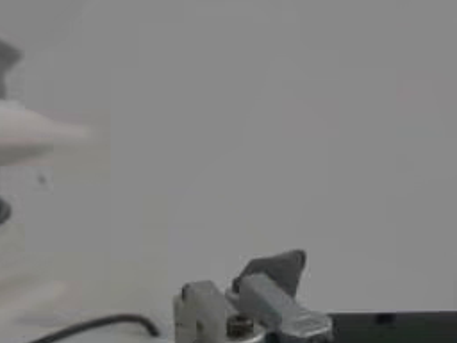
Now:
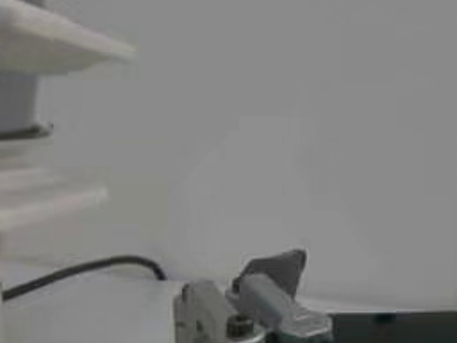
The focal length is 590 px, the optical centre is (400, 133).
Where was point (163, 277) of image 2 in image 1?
[156, 333]
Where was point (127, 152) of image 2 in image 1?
[119, 206]
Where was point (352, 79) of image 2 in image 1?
[348, 124]
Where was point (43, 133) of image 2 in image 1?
[3, 216]
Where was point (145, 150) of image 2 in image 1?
[137, 203]
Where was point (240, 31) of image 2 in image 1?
[232, 78]
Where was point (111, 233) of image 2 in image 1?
[104, 289]
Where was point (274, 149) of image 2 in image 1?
[269, 198]
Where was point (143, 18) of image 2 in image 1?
[134, 68]
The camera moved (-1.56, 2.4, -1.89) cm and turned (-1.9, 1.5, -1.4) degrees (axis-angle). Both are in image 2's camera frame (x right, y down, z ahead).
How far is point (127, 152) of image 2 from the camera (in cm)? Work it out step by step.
In image 1: (119, 206)
Lens distortion: small
With the camera's turn undone = (119, 206) rotated by (1.9, -1.5, 1.4) degrees = (99, 180)
Disparity in x = 99 - 127 = -28 px
Pixels from centre = 99 - 400 = -301 px
Depth = (focal length * move right - pixels from centre * move ahead) / disparity = (590 * (-1.56) - (-301) * (-1.89)) / (-28) = (-920.4 - 568.89) / (-28) = -1489.29 / (-28) = 53.2 cm
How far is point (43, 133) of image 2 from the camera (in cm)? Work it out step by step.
In image 1: (3, 216)
Lens distortion: too large to triangulate
Depth: about 25.5 cm
